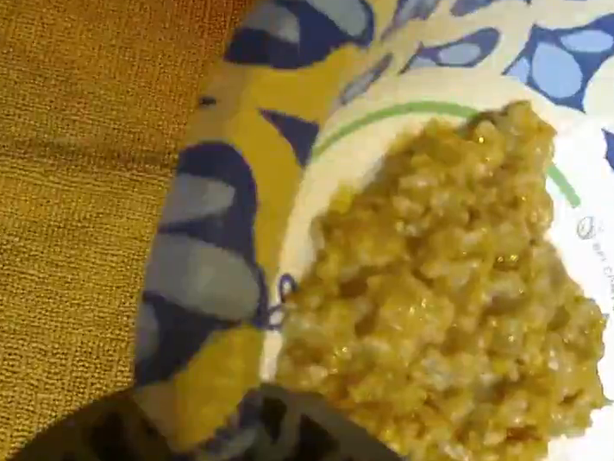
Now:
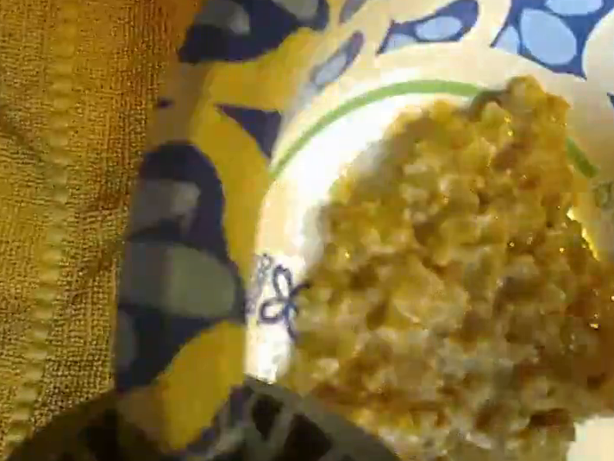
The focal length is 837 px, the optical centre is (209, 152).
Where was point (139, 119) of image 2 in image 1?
hidden
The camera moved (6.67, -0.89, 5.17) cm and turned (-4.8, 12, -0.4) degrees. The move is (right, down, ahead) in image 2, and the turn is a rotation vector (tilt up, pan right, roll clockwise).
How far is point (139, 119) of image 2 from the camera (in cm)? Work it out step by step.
In image 1: hidden, so can't triangulate
Depth by eye ≈ 27.5 cm
